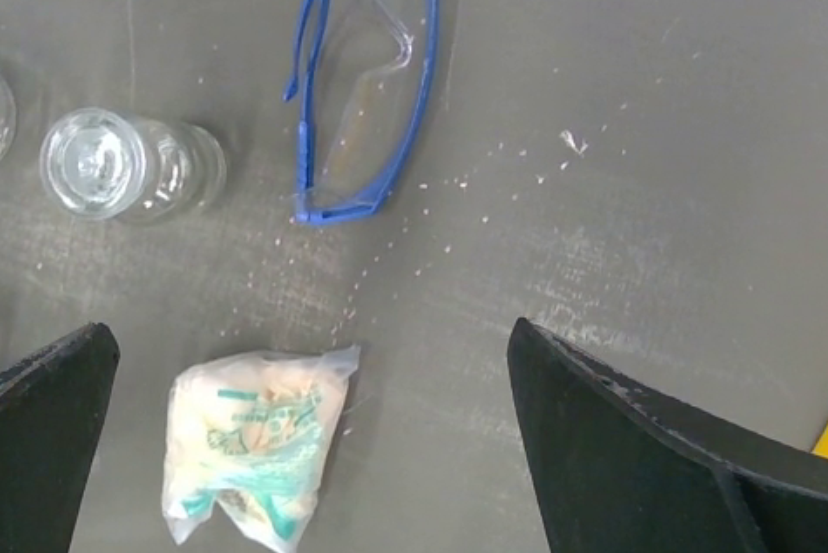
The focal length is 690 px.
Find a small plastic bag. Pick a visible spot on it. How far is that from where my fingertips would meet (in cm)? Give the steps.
Where the fingertips would meet: at (310, 337), depth ≈ 14.9 cm
Small plastic bag: at (255, 414), depth ≈ 29.6 cm
Ahead = object depth − fingertip depth = 29.6 − 14.9 = 14.7 cm
Right of the fingertips ≈ -2.8 cm
Down from the fingertips ≈ 5.3 cm
Total distance = √(ahead² + right² + down²) = √(14.7² + (-2.8)² + 5.3²) = 15.9 cm
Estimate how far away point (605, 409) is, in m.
0.10
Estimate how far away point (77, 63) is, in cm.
32.7
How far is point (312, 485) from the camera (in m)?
0.30
